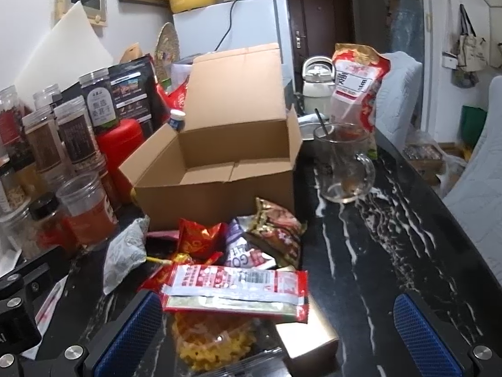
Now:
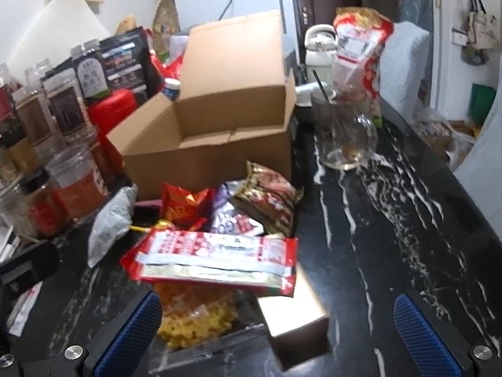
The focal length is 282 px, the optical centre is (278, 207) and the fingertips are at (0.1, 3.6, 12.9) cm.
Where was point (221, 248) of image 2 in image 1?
[241, 280]
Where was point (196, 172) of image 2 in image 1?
[205, 205]
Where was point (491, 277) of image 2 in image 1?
[479, 298]
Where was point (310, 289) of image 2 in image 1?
[321, 316]
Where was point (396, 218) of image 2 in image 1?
[393, 248]
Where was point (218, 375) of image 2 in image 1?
out of view
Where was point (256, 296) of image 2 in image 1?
[273, 323]
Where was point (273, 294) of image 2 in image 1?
[289, 321]
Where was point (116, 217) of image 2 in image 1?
[132, 248]
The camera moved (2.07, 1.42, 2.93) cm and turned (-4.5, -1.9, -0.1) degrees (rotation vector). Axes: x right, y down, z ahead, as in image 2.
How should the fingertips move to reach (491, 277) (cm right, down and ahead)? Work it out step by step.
Same point in image 1: (479, 298)
Lens distortion: too large to triangulate
Depth by eye ≈ 22.5 cm
Right of the camera ≈ 22.1 cm
Down from the camera ≈ 7.2 cm
Offset = (right, down, depth) - fingertips = (22.1, 7.2, 22.5) - (0.1, 3.6, 12.9) = (22.0, 3.6, 9.6) cm
Is that point where the fingertips would close? no
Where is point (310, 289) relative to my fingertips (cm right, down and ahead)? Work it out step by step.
Same point in image 1: (321, 316)
Lens distortion: too large to triangulate
Depth by eye ≈ 21.0 cm
Right of the camera ≈ 2.5 cm
Down from the camera ≈ 6.3 cm
Offset = (right, down, depth) - fingertips = (2.5, 6.3, 21.0) - (0.1, 3.6, 12.9) = (2.4, 2.7, 8.1) cm
Is that point where the fingertips would close? no
